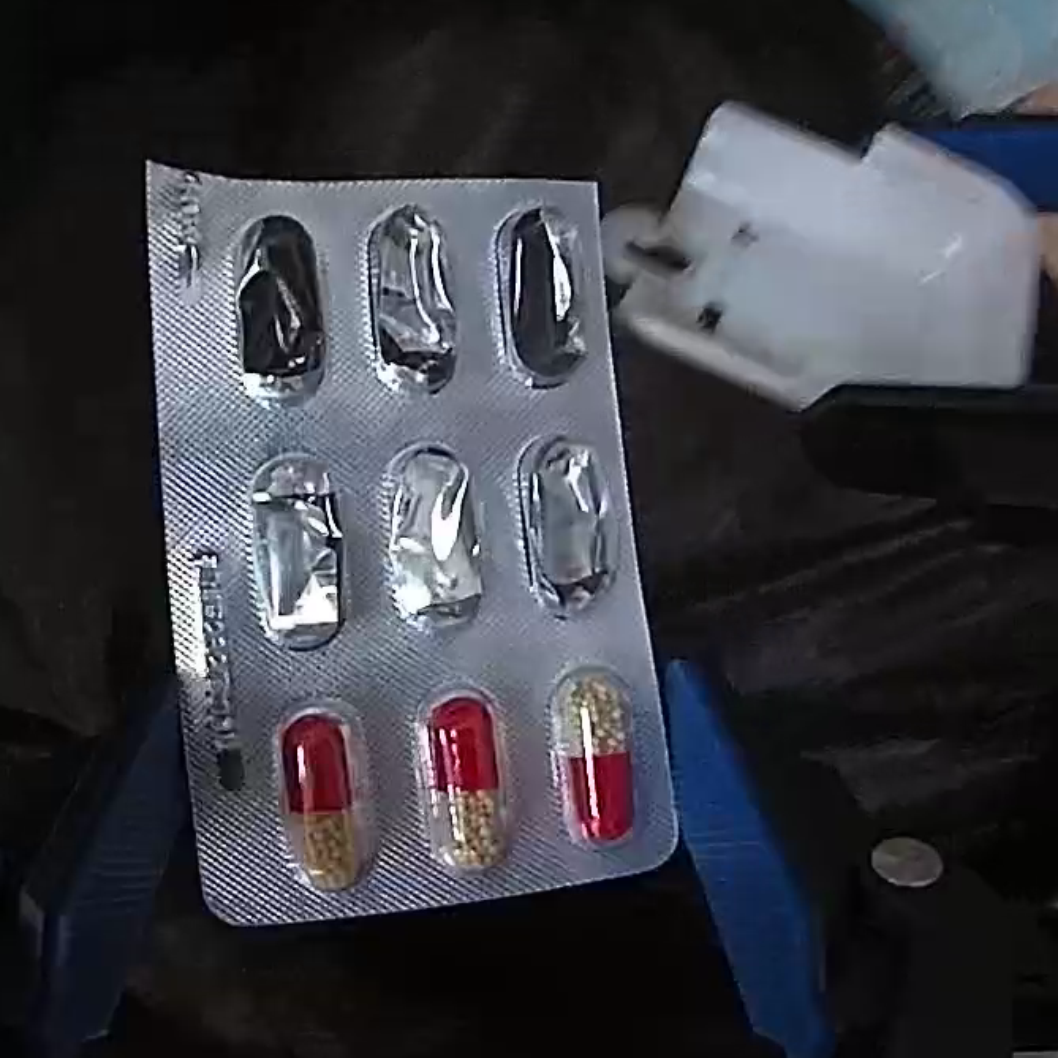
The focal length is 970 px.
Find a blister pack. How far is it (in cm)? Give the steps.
Pixel: (418, 685)
Opposite edges: (169, 549), (628, 501)
Size in the image = √((628 - 169)² + (549 - 501)²) = 462 px
Physical size ≈ 5.6 cm
Depth = focal length · physical size / size in the image = 970 · 5.6 / 462 = 11.8 cm
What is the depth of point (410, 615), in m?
0.113
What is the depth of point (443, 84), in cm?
18.4
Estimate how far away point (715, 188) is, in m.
0.159
